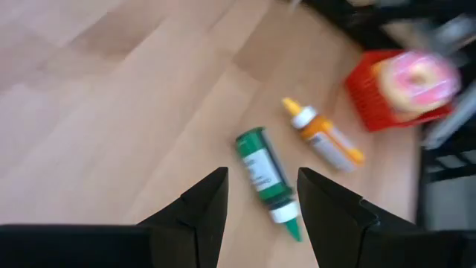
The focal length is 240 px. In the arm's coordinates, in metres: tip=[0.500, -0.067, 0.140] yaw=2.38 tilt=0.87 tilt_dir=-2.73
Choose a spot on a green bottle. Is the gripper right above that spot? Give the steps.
Green bottle: pixel (253, 145)
Spot straight below the gripper: (189, 214)
Error right in the image ≈ 0.050 m
Error up in the image ≈ 0.065 m
Image right, in the arm's axes = (cos(yaw), sin(yaw)) = (cos(2.38), sin(2.38)) = (-0.724, 0.690)
Image up, in the arm's axes = (-sin(yaw), cos(yaw)) = (-0.690, -0.724)
Move = error right × image right + error up × image up = 0.050 × (-0.724, 0.690) + 0.065 × (-0.690, -0.724) = (-0.081, -0.013) m
New position = tip + move = (0.500, -0.067) + (-0.081, -0.013) = (0.419, -0.080) m
Length of the move = √((-0.081)² + (-0.013)²) = 0.082 m
Lined up (within 0.02 m)? 0.082 ≥ 0.02, so no
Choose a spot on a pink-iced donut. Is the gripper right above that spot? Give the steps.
Pink-iced donut: pixel (419, 77)
Spot straight below the gripper: (189, 214)
Error right in the image ≈ 0.248 m
Error up in the image ≈ 0.163 m
Image right, in the arm's axes = (cos(yaw), sin(yaw)) = (cos(2.38), sin(2.38)) = (-0.724, 0.690)
Image up, in the arm's axes = (-sin(yaw), cos(yaw)) = (-0.690, -0.724)
Move = error right × image right + error up × image up = 0.248 × (-0.724, 0.690) + 0.163 × (-0.690, -0.724) = (-0.292, 0.053) m
New position = tip + move = (0.500, -0.067) + (-0.292, 0.053) = (0.208, -0.014) m
Length of the move = √((-0.292)² + 0.053²) = 0.297 m
Lined up (within 0.02 m)? 0.297 ≥ 0.02, so no
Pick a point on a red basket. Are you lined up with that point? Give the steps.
Red basket: pixel (374, 109)
Spot straight below the gripper: (189, 214)
Error right in the image ≈ 0.234 m
Error up in the image ≈ 0.146 m
Image right, in the arm's axes = (cos(yaw), sin(yaw)) = (cos(2.38), sin(2.38)) = (-0.724, 0.690)
Image up, in the arm's axes = (-sin(yaw), cos(yaw)) = (-0.690, -0.724)
Move = error right × image right + error up × image up = 0.234 × (-0.724, 0.690) + 0.146 × (-0.690, -0.724) = (-0.270, 0.056) m
New position = tip + move = (0.500, -0.067) + (-0.270, 0.056) = (0.230, -0.011) m
Length of the move = √((-0.270)² + 0.056²) = 0.276 m
Lined up (within 0.02 m)? 0.276 ≥ 0.02, so no
